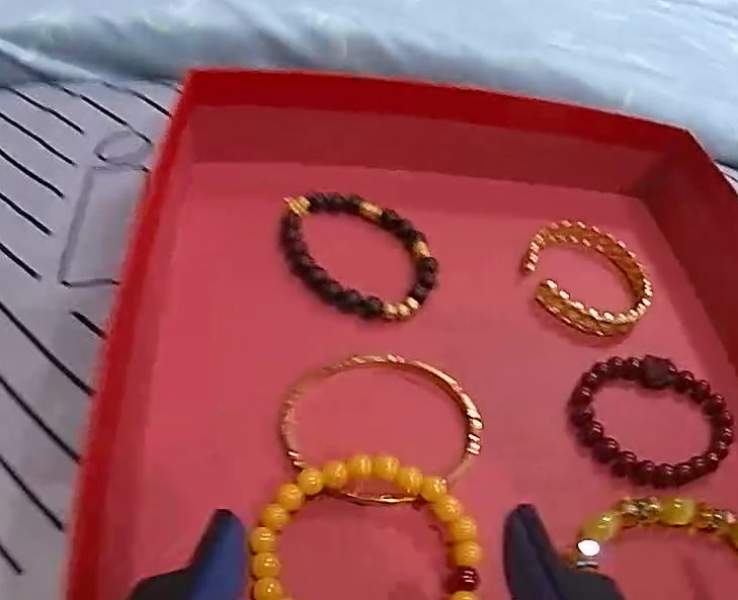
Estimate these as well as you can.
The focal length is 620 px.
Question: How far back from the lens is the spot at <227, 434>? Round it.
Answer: 0.18 m

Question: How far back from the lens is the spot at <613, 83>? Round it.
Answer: 0.34 m

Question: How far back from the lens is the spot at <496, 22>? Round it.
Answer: 0.37 m

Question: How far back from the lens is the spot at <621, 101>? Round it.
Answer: 0.34 m

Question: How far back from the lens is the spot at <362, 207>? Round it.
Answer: 0.26 m

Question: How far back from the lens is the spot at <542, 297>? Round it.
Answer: 0.24 m

